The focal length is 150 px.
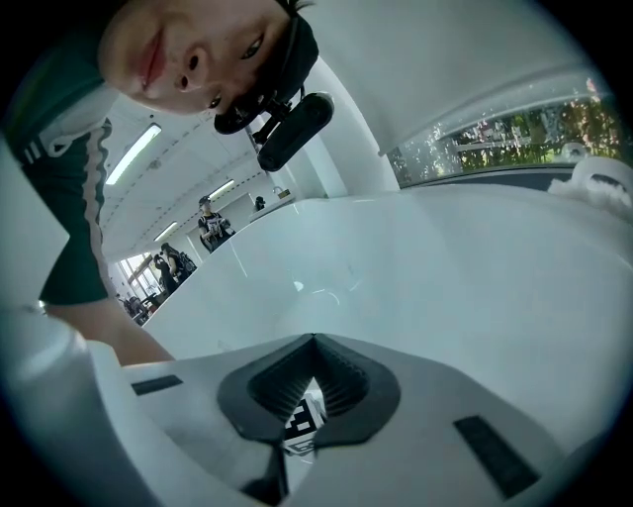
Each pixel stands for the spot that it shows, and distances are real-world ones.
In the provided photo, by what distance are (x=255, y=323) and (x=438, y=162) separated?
1039 millimetres

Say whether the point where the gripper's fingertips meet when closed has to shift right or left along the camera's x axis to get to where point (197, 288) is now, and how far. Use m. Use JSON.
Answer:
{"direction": "left", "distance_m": 0.449}

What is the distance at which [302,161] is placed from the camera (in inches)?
46.18

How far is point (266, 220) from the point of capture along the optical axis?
2.898ft

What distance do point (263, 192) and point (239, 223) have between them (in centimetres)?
125.9

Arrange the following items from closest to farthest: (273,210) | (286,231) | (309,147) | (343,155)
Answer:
(343,155) → (309,147) → (286,231) → (273,210)

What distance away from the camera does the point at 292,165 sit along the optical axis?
1.522 meters

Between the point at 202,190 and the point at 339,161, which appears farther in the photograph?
the point at 202,190

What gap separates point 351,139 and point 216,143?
10.185 feet

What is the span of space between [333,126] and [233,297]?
2.554 ft

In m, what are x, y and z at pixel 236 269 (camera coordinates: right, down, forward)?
(-0.425, 0.056, 0.735)

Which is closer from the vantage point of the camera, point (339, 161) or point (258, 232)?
point (339, 161)

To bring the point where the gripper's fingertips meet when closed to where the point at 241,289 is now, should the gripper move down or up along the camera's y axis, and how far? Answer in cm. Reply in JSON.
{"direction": "down", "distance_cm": 10.1}

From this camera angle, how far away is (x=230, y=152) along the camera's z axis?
2.548m

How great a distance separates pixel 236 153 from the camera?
8.970ft

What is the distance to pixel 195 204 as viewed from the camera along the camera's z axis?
336.6 centimetres

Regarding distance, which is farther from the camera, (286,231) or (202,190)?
(202,190)

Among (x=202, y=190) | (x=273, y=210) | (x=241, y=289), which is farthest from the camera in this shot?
(x=202, y=190)

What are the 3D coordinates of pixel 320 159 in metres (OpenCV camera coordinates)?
(0.013, -0.349, 0.469)

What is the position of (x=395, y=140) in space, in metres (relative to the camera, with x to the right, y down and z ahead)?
(0.216, -0.330, 0.322)

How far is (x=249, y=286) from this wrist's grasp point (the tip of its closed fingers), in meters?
0.741

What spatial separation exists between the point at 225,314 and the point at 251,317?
6.57 inches

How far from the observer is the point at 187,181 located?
2.485m

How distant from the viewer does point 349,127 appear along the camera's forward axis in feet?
1.247

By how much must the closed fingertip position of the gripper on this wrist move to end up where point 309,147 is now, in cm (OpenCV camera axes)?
(-2.3, -47.8, 38.2)

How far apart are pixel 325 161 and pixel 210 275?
652 mm

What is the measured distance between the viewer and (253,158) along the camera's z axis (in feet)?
10.206
